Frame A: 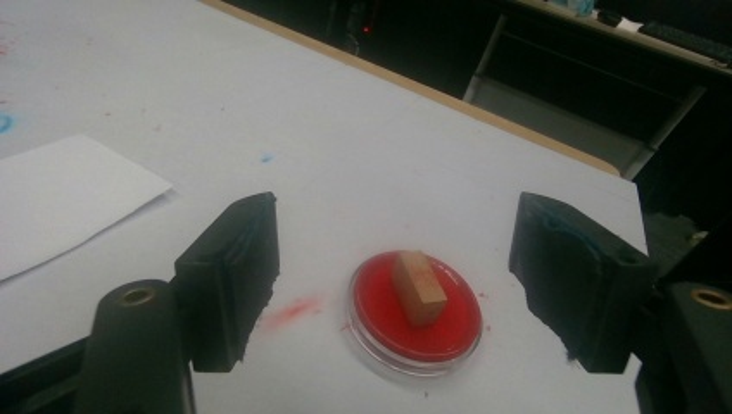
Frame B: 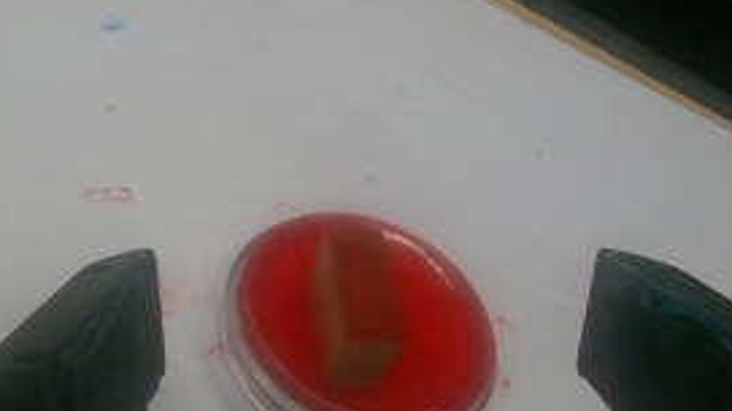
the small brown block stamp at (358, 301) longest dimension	4.0 centimetres.
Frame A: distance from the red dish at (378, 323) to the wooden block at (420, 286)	2.9 centimetres.
